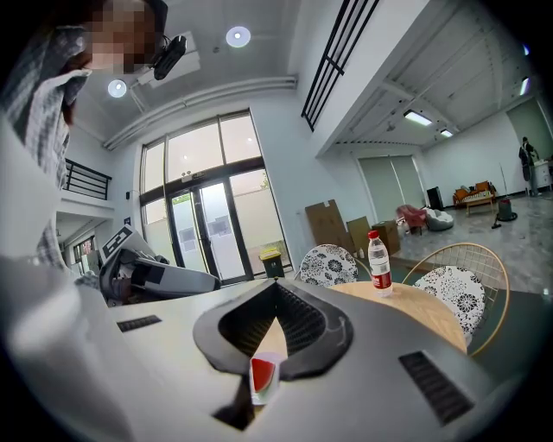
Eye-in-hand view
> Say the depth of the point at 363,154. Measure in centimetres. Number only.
281.7
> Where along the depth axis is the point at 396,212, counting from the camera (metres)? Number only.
2.769
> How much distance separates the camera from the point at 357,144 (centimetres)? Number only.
271.7
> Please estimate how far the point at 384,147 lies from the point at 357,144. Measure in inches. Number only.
41.7
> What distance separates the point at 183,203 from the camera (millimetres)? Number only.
2683
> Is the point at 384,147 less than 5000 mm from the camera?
Yes.
